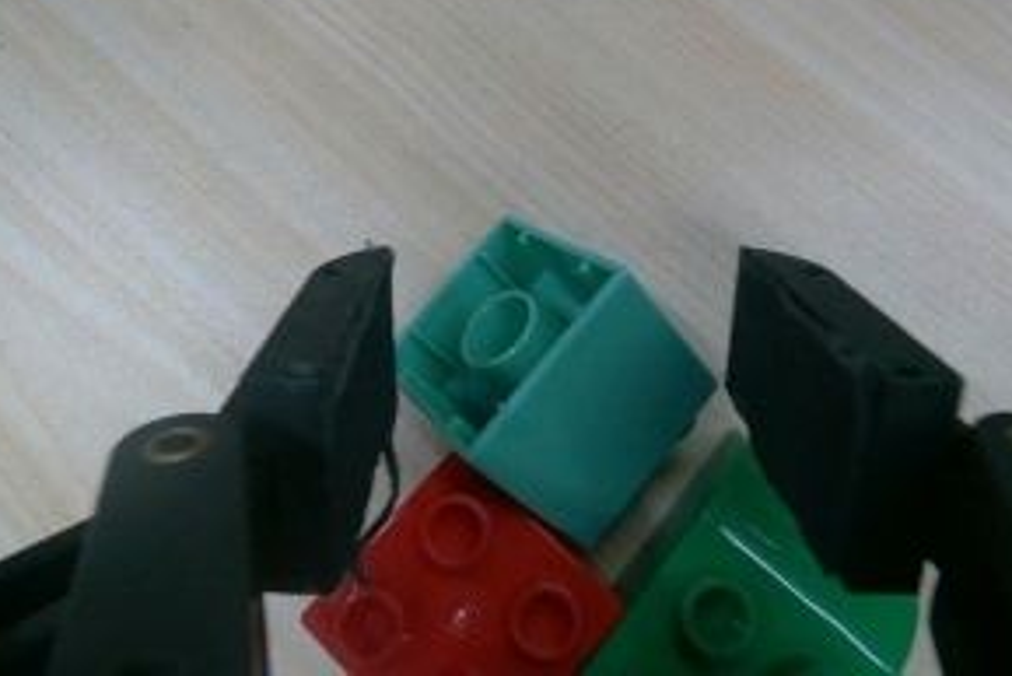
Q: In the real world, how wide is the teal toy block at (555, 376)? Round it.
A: 4cm.
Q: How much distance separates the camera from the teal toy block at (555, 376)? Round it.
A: 10cm.
